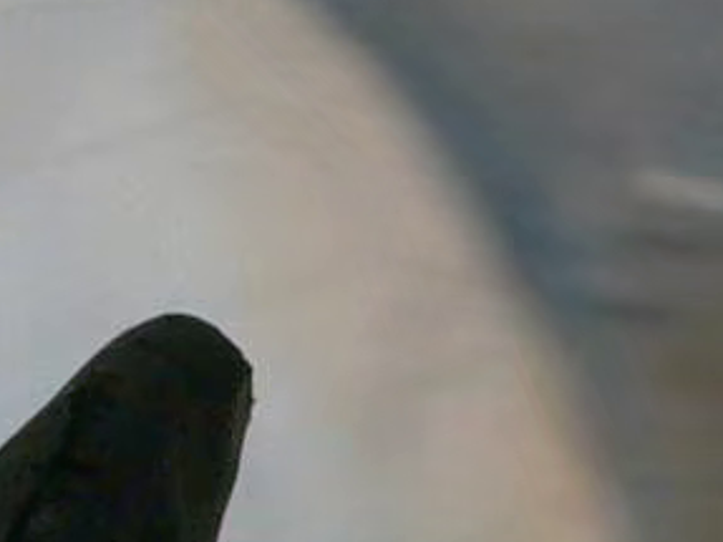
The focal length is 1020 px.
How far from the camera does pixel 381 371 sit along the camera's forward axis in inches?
12.86

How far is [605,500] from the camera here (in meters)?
0.28

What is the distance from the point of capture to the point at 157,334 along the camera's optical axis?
99 mm

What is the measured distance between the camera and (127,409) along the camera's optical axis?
83 mm

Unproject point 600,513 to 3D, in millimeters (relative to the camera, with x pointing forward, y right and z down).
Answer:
(284, 68, 69)

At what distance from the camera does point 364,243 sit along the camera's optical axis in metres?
0.36

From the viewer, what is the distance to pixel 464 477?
30.1 centimetres

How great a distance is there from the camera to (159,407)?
8.7cm

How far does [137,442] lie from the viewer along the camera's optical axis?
8.1 centimetres

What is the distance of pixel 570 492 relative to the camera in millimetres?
290
